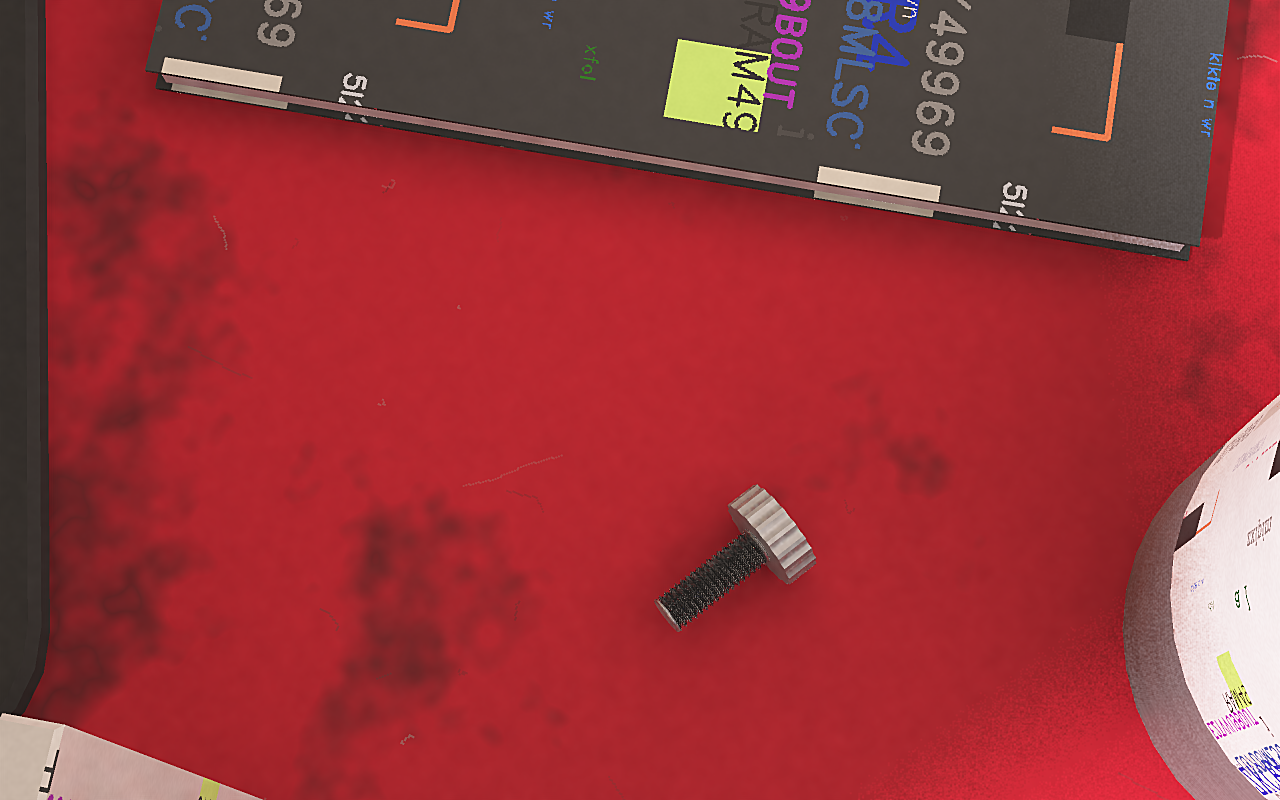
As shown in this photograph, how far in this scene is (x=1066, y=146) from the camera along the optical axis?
1.404 feet

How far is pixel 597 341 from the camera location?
16.89 inches

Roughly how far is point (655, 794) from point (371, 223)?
0.421 feet

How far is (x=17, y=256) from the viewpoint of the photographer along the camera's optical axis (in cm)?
42.4

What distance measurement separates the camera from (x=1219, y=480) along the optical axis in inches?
14.08

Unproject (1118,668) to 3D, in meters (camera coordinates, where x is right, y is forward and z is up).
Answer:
(0.092, 0.412, -0.052)

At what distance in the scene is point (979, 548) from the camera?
1.372 feet

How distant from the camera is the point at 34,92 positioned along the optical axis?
434 mm

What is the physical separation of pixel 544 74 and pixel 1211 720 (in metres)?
0.181

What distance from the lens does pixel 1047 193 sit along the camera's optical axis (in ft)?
1.396

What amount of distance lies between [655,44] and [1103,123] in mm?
91

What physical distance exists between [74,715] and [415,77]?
0.467 ft

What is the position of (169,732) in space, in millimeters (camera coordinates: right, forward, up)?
(-90, 410, -64)

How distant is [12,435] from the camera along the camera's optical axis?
1.361ft

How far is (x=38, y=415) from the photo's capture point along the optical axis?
41.8cm

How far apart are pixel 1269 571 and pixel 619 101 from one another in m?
0.173

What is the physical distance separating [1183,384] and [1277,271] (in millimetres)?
31

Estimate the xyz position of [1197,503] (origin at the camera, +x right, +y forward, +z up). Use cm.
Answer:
(9.6, 37.0, -1.8)
